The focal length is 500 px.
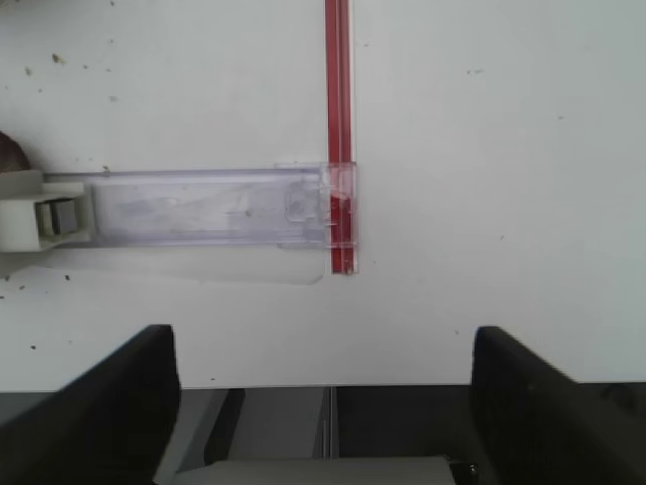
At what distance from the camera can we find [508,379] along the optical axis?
0.099 metres

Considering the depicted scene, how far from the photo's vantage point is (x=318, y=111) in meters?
0.217

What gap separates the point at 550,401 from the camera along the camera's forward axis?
0.084 m

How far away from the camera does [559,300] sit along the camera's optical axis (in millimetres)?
234

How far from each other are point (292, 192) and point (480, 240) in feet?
0.291

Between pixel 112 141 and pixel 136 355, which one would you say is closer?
pixel 136 355

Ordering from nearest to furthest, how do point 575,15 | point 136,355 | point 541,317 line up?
point 136,355 → point 575,15 → point 541,317

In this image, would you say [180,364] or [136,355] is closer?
[136,355]

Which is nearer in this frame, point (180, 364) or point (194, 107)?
point (194, 107)

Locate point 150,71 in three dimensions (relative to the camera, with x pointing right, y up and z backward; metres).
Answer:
(-0.075, 0.074, -0.215)

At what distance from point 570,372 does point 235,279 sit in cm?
16.5

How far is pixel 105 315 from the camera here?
23.8 cm

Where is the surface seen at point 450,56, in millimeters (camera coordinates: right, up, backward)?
(55, 80, -212)

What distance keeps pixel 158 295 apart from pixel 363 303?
9.6 centimetres

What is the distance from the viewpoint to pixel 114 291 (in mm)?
236

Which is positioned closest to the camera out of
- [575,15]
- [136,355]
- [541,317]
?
[136,355]

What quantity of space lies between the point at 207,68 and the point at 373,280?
0.120m

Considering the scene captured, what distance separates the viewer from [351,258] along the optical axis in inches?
9.05

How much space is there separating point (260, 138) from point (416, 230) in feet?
0.269

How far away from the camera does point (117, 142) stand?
221 mm

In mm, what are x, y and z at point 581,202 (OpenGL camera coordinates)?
(116, 18, -224)

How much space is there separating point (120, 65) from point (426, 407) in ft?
0.705

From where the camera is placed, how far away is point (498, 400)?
0.104 meters
